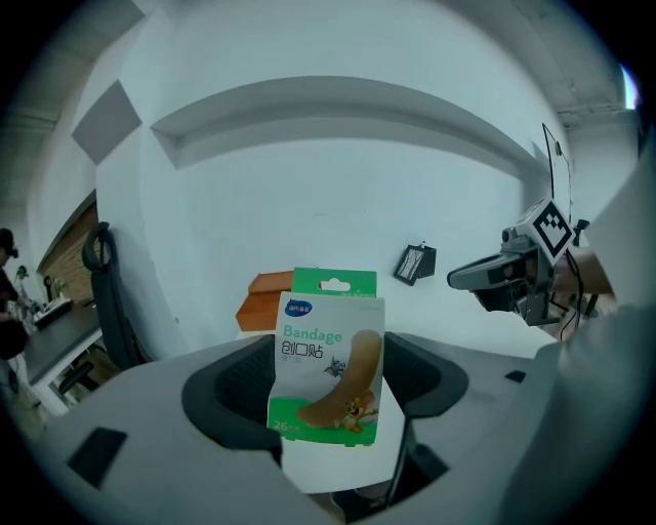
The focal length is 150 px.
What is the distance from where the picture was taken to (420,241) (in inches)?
27.85

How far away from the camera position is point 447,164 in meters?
0.615

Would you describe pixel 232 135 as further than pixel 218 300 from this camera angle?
No

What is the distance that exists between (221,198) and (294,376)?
2.400ft

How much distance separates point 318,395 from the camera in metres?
0.075

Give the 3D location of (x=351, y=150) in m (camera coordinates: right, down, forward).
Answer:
(0.092, -0.471, 0.565)

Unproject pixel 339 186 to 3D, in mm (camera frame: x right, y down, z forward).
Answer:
(44, -315, 602)

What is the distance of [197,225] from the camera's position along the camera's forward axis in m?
0.570

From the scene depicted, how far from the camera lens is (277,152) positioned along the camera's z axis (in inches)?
21.11

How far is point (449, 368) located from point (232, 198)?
0.757 meters

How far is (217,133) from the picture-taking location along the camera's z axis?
18.62 inches

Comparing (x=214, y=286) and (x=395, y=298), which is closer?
(x=395, y=298)

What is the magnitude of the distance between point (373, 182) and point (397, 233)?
256 millimetres

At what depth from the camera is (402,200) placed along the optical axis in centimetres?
64.4

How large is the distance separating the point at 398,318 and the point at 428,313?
0.103 metres

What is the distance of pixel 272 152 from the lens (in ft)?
1.752

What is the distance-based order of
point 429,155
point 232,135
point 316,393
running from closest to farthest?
point 316,393 < point 232,135 < point 429,155

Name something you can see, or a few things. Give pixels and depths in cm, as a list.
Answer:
- package [329,359]: 8.3 cm
- orange box [265,300]: 52.9 cm
